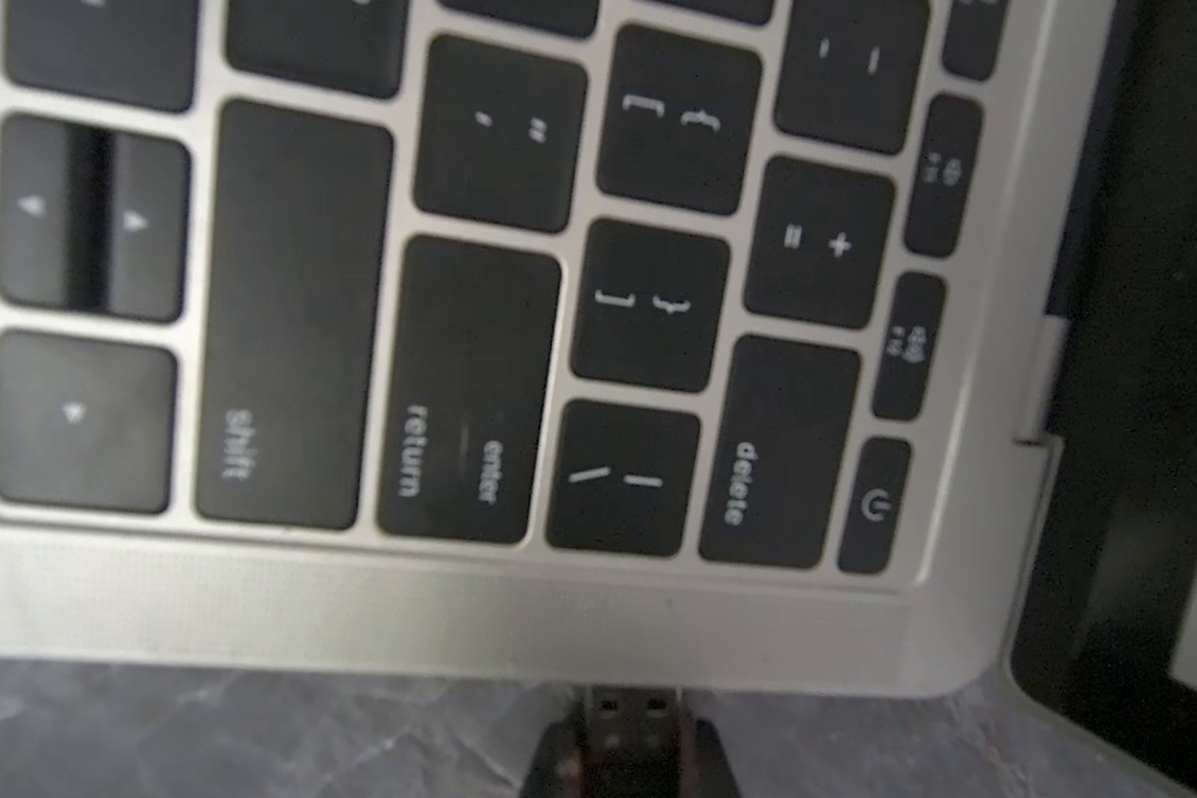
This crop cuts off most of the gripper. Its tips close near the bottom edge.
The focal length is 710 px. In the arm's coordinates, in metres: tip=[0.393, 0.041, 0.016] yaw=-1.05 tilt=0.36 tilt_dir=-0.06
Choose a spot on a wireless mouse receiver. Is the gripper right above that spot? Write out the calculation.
Wireless mouse receiver: pixel (631, 723)
Where the gripper would land: (618, 771)
Offset right in the picture ≈ 0.001 m
Offset up in the picture ≈ 0.008 m
Picture right, in the arm's axes = (cos(yaw), sin(yaw)) = (cos(-1.05), sin(-1.05)) = (0.498, -0.867)
Picture up, in the arm's axes = (-sin(yaw), cos(yaw)) = (0.867, 0.498)
Move = offset right × picture right + offset up × picture up = 0.001 × (0.498, -0.867) + 0.008 × (0.867, 0.498) = (0.007, 0.003) m
New position = tip + move = (0.393, 0.041) + (0.007, 0.003) = (0.400, 0.044) m
Length of the move = √(0.007² + 0.003²) = 0.008 m
Lined up (within 0.02 m)? 0.008 < 0.02, so yes
